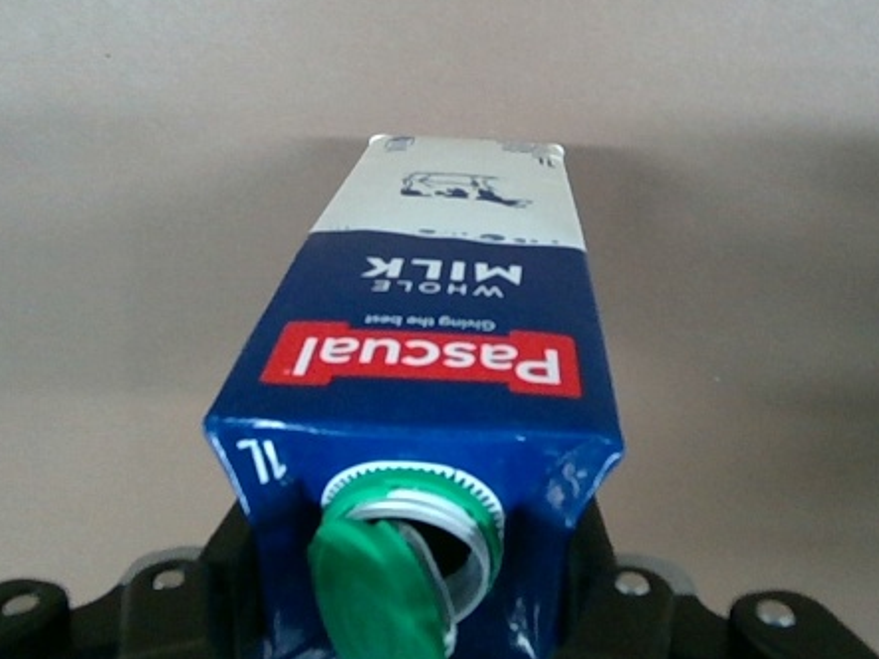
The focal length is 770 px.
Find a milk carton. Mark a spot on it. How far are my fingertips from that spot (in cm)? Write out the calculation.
Where the fingertips would meet: at (420, 539), depth ≈ 16.4 cm
Milk carton: at (415, 437), depth ≈ 12.2 cm
Forward = object depth − fingertip depth = 12.2 − 16.4 = -4.2 cm
Right of the fingertips ≈ 0.2 cm
Down from the fingertips ≈ -3.2 cm
Distance = √(forward² + right² + down²) = √((-4.2)² + 0.2² + (-3.2)²) = 5.3 cm
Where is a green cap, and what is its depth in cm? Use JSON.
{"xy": [376, 592], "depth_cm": 11.8}
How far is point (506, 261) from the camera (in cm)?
18.4
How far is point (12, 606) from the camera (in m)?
0.10
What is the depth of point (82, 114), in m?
0.37
